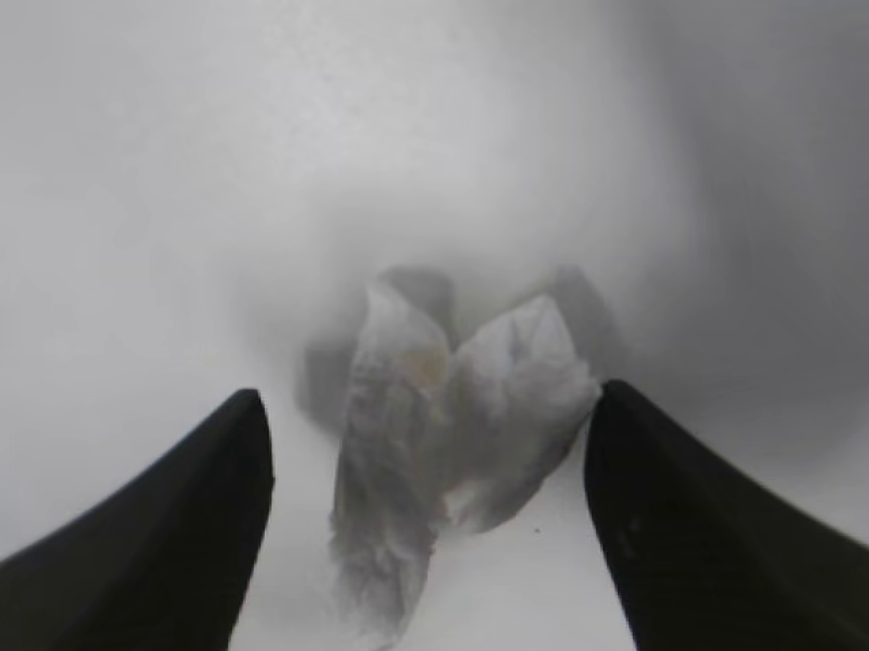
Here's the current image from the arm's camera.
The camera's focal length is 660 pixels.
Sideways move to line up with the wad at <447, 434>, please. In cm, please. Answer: 0.3 right
